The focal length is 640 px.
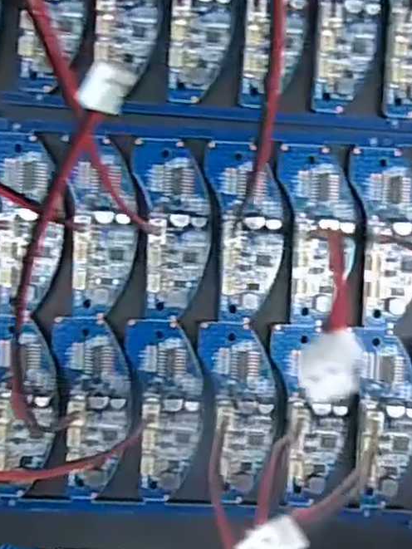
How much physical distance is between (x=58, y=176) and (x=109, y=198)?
0.020 m

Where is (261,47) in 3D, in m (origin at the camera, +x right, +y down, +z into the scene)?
(0.019, -0.080, 0.224)

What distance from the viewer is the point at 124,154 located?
0.228 metres

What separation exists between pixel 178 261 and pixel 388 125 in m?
0.090

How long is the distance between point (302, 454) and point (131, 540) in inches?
3.53

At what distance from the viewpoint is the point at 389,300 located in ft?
0.764

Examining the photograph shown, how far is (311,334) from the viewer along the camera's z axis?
233 mm

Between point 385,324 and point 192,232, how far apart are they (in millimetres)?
77

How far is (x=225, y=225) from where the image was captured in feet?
0.747

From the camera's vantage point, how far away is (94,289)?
22.8 centimetres

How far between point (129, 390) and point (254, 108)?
111 mm

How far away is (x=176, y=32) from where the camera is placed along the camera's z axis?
22.3 cm

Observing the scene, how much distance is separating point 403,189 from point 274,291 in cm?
5.9

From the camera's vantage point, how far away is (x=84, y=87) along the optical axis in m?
0.224

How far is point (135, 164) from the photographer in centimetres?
22.8

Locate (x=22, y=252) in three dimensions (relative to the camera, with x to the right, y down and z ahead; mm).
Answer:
(-65, -8, 228)

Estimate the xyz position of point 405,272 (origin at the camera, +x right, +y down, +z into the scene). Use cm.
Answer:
(7.2, -0.1, 23.2)

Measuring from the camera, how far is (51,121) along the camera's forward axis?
0.745 ft
